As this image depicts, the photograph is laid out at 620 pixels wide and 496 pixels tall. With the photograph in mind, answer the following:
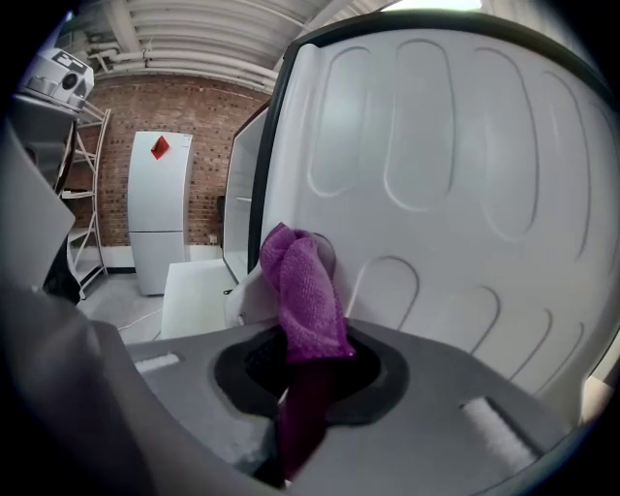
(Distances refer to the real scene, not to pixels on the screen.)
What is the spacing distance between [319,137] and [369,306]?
0.130 metres

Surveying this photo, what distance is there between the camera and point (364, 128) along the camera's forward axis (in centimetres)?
7.9

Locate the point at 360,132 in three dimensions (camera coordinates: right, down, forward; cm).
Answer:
(3.2, -7.6, 8.1)

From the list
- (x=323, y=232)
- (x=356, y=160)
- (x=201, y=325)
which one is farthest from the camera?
(x=201, y=325)

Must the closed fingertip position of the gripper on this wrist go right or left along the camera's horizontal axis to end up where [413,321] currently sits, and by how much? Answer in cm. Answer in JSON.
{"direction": "right", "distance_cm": 7.0}

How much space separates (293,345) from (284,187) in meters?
0.107

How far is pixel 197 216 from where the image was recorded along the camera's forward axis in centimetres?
140.3

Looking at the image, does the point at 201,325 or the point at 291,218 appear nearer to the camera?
the point at 291,218

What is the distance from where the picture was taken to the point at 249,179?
424 millimetres

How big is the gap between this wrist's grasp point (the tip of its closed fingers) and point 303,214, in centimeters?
7.7

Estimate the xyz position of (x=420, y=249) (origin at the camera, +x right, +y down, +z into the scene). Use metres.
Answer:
(0.061, 0.003, 0.071)

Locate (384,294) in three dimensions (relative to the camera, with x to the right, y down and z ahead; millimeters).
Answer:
(45, 31, 85)

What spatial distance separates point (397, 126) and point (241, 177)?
459mm

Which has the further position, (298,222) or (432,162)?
(298,222)

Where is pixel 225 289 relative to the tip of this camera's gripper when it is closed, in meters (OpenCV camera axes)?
(-0.241, 0.072, 0.260)

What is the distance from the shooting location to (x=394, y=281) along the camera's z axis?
8.1cm

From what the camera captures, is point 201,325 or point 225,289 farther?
point 225,289

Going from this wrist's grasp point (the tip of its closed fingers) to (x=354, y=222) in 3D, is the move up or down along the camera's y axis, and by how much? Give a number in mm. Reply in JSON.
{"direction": "up", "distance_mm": 68}

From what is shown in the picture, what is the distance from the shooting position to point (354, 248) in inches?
3.70

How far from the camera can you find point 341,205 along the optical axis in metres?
0.095

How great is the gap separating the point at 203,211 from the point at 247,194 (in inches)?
57.35

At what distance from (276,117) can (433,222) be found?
5.41 inches

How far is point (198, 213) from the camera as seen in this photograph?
1400 millimetres

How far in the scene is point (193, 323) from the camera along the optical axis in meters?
0.239

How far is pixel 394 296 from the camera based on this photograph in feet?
0.268

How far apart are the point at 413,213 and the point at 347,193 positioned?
0.043 meters

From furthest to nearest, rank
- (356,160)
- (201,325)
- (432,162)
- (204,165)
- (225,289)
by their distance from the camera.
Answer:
1. (204,165)
2. (225,289)
3. (201,325)
4. (356,160)
5. (432,162)
